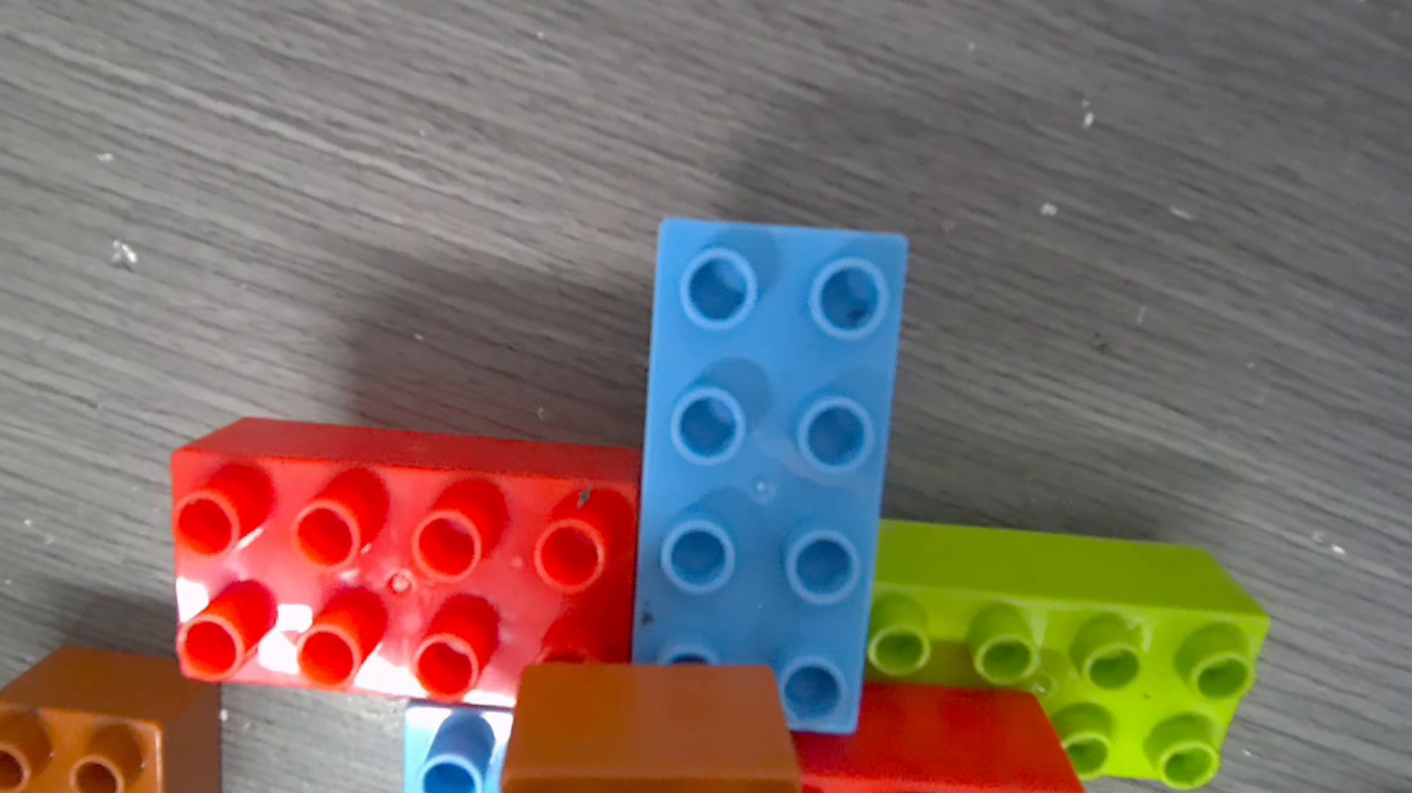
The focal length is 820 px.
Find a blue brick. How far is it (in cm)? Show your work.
Pixel: (776, 308)
Edges: (645, 464), (881, 485)
Apparent size = √((881 − 645)² + (485 − 464)²) = 237 px
Real size ≈ 3.1 cm
Depth = focal length × real size / apparent size = 820 × 3.1 / 237 = 10.7 cm
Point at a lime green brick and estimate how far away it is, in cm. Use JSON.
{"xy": [1119, 629], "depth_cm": 12.1}
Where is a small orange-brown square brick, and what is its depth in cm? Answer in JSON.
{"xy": [100, 731], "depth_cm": 14.2}
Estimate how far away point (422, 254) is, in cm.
14.3
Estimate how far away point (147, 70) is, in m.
0.139
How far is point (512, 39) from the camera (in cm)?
13.5
